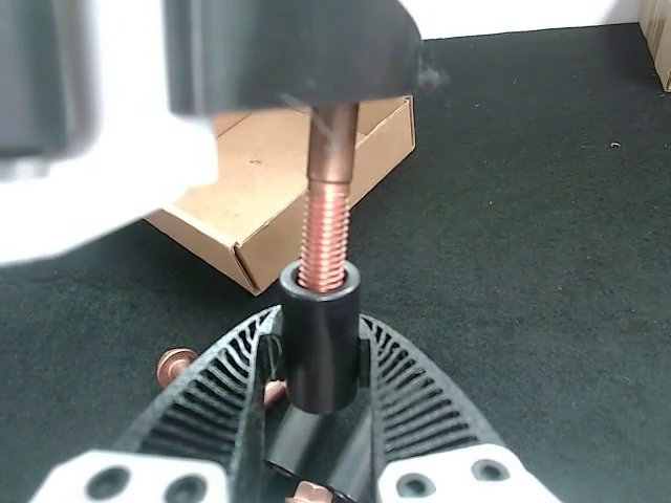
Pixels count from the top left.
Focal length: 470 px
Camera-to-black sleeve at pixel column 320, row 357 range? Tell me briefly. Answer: Approximately 11.2 cm.
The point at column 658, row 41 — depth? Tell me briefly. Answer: Roughly 35.0 cm from the viewpoint.
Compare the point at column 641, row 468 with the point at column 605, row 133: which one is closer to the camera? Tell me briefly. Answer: Looks like the point at column 641, row 468.
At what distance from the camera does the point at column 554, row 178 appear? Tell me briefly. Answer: The depth is 29.8 cm.
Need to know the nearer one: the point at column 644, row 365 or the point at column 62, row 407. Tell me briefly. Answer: Should be the point at column 644, row 365.
